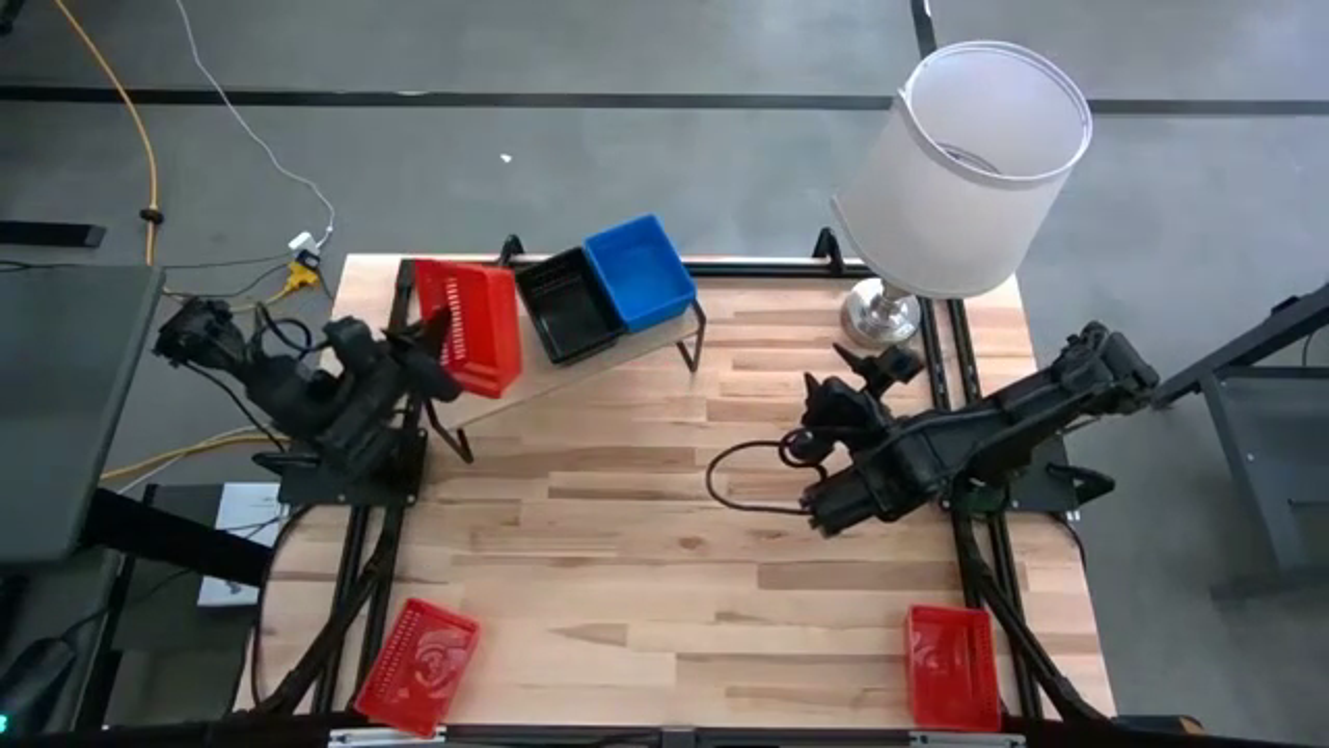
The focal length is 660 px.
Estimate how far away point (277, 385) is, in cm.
64.8
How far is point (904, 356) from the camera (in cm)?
71.1
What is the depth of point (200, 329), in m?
0.789
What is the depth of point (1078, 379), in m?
0.622
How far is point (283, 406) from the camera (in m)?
0.657
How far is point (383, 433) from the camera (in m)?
0.933
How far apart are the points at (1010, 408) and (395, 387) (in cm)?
64.0
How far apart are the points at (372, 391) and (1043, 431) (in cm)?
78.1
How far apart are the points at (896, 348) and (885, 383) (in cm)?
4.6
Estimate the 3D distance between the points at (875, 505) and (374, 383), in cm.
55.1
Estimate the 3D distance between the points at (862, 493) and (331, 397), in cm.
56.0
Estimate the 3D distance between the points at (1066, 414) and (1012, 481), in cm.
18.4
